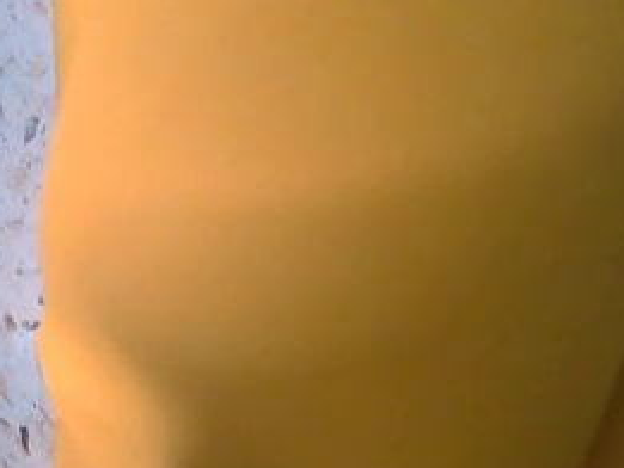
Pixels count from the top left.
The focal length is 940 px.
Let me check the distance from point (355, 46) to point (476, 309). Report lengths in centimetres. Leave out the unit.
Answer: 2.1
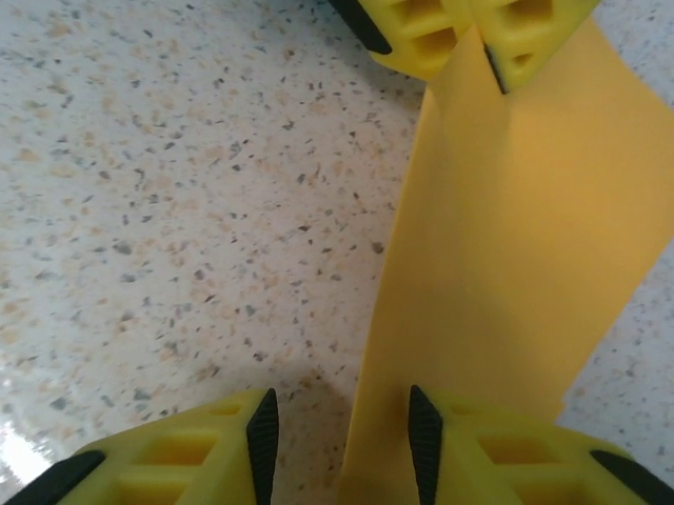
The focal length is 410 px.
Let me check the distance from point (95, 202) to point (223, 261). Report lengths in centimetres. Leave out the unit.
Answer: 3.7
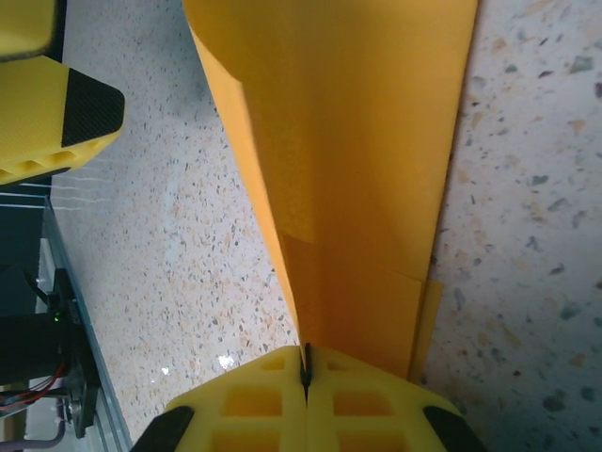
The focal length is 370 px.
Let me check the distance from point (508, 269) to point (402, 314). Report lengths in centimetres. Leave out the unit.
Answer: 2.5
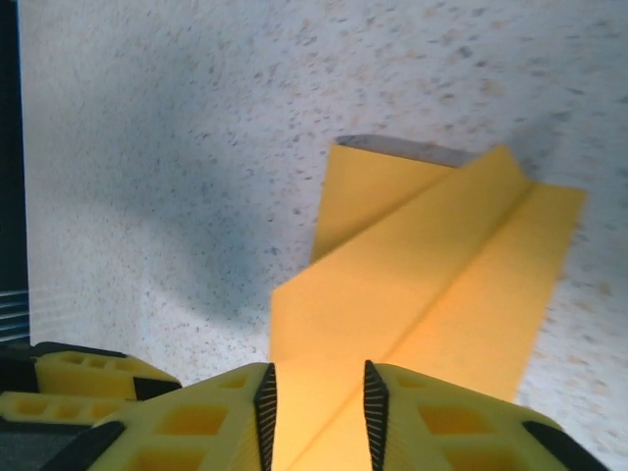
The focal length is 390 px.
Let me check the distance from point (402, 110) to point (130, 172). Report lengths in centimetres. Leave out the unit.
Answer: 24.7
